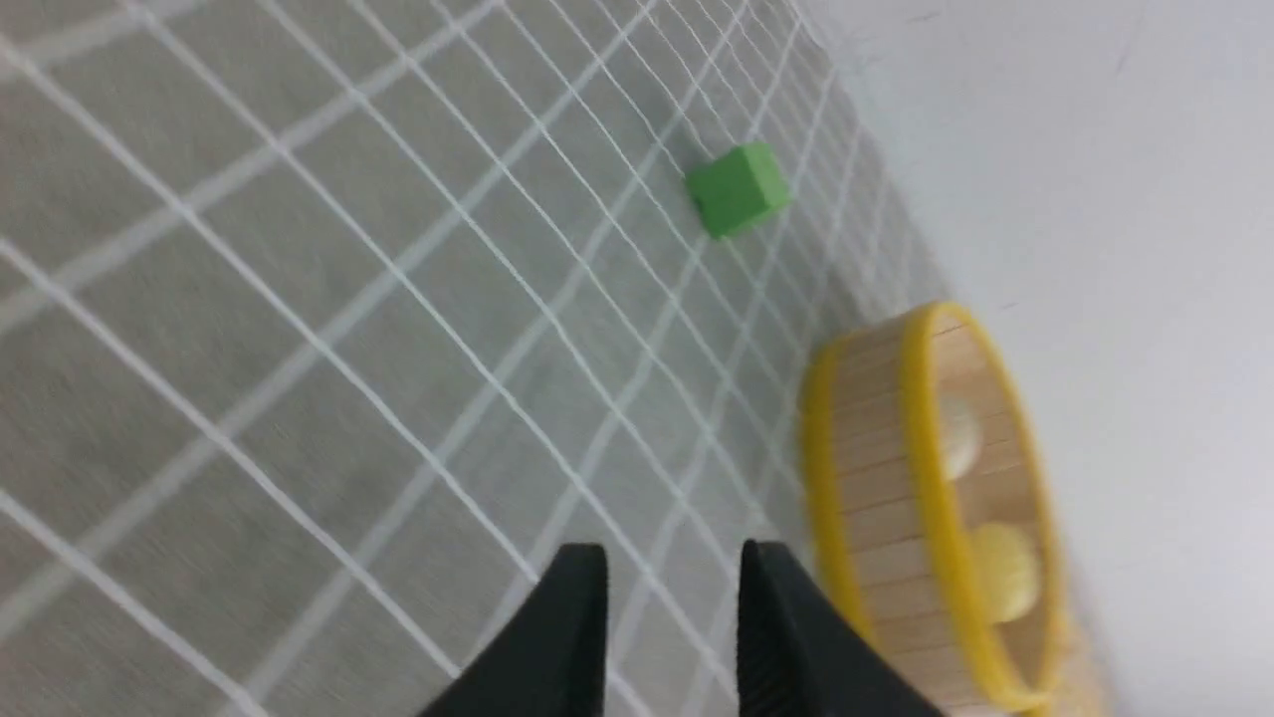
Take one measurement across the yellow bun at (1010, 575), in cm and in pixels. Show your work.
Real size ≈ 5.2 cm
Endpoints: (997, 522), (1020, 616)
Apparent size = √((1020 − 997)² + (616 − 522)²) = 97 px
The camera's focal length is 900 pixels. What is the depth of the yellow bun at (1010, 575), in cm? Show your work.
Distance = focal length × real size / apparent size = 900 × 5.2 / 97 = 48.2 cm
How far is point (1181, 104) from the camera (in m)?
0.704
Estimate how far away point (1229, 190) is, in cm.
72.4
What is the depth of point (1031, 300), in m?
0.822
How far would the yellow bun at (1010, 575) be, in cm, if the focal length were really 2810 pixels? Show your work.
Distance = focal length × real size / apparent size = 2810 × 5.2 / 97 = 150.6 cm
